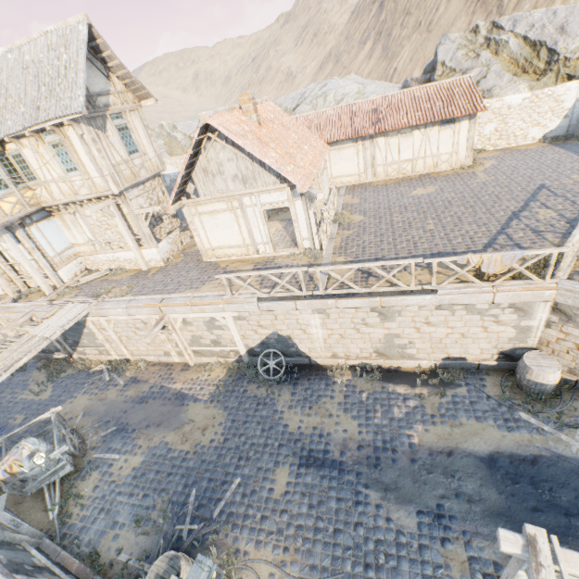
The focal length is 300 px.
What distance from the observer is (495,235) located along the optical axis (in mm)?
11154

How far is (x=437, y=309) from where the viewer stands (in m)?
9.48

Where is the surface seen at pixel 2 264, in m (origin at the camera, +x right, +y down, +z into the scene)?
(-14.95, -1.30, 15.47)

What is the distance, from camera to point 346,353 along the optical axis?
11500 millimetres

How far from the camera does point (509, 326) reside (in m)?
9.27

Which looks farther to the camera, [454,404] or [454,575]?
[454,404]

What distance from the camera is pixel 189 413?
11491mm

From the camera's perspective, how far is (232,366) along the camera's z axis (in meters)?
12.9

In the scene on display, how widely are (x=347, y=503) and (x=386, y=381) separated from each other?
4.23 metres

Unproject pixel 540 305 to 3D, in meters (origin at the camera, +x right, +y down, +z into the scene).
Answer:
(7.33, 0.46, 8.64)

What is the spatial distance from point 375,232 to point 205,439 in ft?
35.7

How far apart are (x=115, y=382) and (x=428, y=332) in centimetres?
1375

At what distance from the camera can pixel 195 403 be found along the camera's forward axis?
11.8 meters

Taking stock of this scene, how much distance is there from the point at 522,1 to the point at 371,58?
78.2ft

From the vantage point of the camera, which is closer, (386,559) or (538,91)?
(386,559)

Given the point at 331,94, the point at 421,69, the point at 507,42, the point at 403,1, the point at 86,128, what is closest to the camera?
the point at 86,128

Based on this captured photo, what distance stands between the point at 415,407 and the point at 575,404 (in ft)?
14.7

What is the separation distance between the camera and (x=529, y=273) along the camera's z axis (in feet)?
27.2

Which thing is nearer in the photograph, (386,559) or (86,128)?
(386,559)

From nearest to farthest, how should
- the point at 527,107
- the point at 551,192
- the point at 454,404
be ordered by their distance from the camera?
the point at 454,404
the point at 551,192
the point at 527,107

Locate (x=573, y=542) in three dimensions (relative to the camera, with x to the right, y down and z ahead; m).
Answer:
(6.23, 5.54, 6.46)

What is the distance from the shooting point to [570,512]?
22.5 ft

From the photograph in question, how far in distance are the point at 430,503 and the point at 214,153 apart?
521 inches
